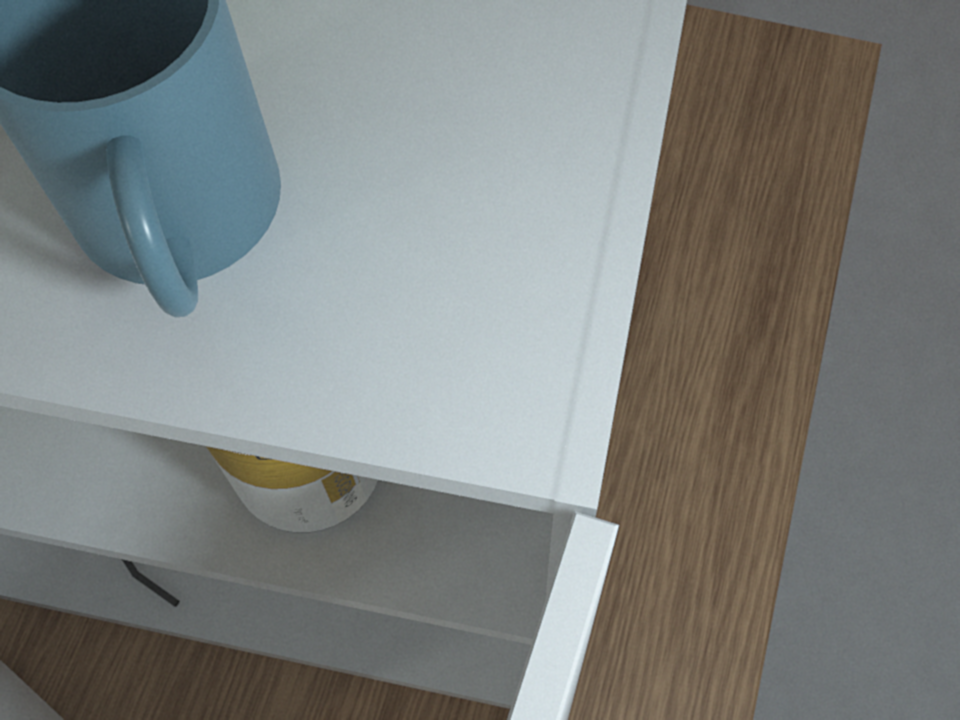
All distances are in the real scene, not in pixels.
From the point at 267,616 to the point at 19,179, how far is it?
15.53 inches

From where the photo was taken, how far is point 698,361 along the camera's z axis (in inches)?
31.82

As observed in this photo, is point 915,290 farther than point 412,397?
Yes

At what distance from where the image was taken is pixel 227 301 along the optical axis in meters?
0.38

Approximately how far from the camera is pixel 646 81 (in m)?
0.41

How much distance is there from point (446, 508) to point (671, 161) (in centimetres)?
44.3

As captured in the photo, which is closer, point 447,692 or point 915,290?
point 447,692

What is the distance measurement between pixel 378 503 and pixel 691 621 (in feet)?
0.90

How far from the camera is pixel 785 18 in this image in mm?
1768

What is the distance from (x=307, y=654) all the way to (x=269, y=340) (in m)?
0.39

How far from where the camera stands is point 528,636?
51.8 cm

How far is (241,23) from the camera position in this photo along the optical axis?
432 millimetres

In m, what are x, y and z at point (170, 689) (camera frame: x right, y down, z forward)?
(-0.197, 0.210, 0.716)

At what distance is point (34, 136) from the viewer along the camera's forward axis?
31.2 centimetres

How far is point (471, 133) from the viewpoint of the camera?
405 mm

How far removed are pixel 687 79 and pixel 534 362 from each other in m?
0.62

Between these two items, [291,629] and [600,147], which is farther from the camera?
[291,629]

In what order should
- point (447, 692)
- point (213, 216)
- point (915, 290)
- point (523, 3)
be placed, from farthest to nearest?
1. point (915, 290)
2. point (447, 692)
3. point (523, 3)
4. point (213, 216)

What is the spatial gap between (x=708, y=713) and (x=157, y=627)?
0.35m

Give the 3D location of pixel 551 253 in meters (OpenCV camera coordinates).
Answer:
(0.024, -0.036, 0.382)

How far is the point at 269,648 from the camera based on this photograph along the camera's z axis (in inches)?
28.05

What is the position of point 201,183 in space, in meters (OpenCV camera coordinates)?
(-0.085, -0.054, 0.342)

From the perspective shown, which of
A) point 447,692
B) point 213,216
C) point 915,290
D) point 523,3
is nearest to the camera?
point 213,216
